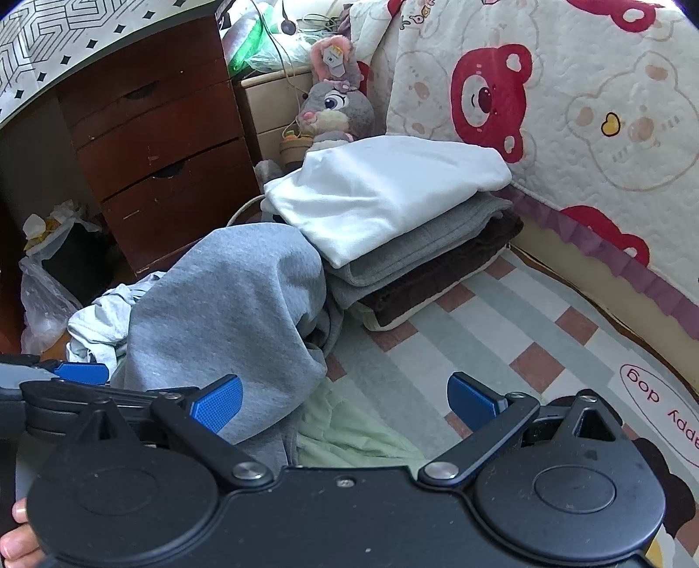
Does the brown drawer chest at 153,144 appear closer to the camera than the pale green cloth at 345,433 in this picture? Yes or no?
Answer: no
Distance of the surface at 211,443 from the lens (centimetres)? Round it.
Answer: Depth: 7 centimeters.
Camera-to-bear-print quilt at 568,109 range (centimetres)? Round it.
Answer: Approximately 38 centimeters.
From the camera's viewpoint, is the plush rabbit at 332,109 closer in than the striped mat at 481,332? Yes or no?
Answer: no
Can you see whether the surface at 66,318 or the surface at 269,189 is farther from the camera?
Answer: The surface at 66,318 is more distant.
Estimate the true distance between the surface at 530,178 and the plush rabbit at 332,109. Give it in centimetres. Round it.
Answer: About 49 centimeters apart.
